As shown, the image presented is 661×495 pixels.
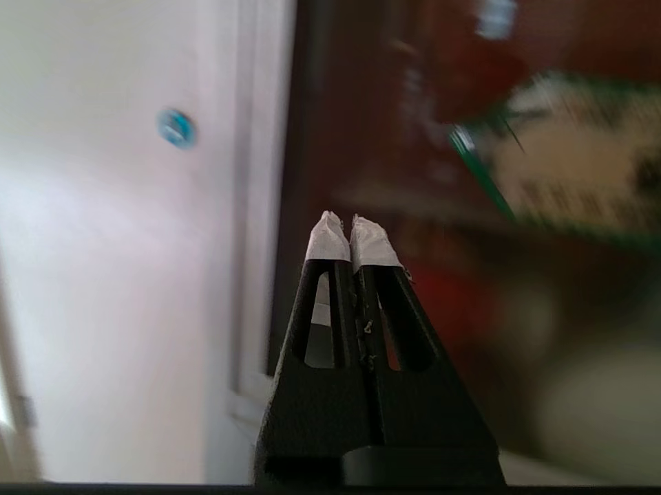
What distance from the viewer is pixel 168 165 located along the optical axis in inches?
26.83

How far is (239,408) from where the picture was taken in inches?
20.59

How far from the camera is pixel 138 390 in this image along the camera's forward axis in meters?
0.900

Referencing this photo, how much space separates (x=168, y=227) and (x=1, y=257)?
435 mm

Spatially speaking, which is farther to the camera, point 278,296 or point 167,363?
point 167,363

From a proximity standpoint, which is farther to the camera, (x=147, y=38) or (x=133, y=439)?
(x=133, y=439)

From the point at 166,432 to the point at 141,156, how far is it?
59.2 centimetres

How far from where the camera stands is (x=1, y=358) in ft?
3.213

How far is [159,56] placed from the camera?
61.8 centimetres

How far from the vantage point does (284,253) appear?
1.461ft

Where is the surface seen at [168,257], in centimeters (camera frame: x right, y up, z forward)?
(-28.0, -1.7, 75.0)

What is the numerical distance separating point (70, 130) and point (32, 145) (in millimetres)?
98

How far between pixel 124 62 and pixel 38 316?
590 millimetres

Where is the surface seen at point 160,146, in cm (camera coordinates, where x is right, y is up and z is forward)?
(-26.3, 15.7, 67.2)

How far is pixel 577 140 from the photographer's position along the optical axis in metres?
0.331

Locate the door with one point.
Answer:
(418, 138)

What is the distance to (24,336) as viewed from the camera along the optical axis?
0.947 m

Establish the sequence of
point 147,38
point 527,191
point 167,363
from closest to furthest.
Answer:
point 527,191, point 147,38, point 167,363
